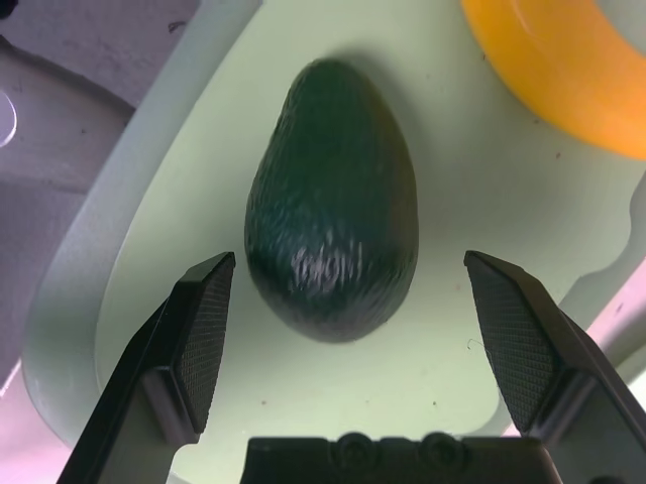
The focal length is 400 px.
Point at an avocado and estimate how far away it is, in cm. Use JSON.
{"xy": [333, 232], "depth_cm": 11.1}
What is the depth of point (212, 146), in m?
0.16
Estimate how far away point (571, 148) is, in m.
0.17
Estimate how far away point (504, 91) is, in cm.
16.0
